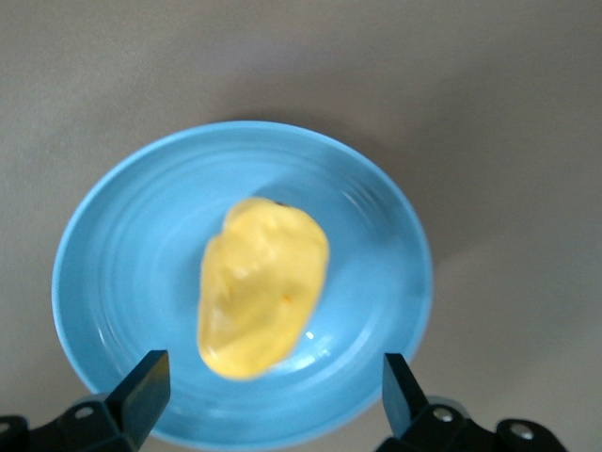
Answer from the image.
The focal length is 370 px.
Which one is more distant from the lens: the yellow potato @ <264, 288> or the point at <66, 392>?
The point at <66, 392>.
Which one is more distant from the lens: the point at <92, 85> or the point at <411, 182>?
The point at <411, 182>.
Which one is more distant from the lens: the light-blue plate @ <121, 253> or the point at <119, 415>?
The light-blue plate @ <121, 253>.
Which one is more distant from the lens: the point at <293, 88> or the point at <254, 280>?
The point at <293, 88>.
If I'm looking through this camera, how far away is the point at <528, 86> (centimetres)?
~20.1 cm.
distance the point at <528, 86> and the light-blue plate @ <121, 253>
(in centimetres)
~24.1 cm.
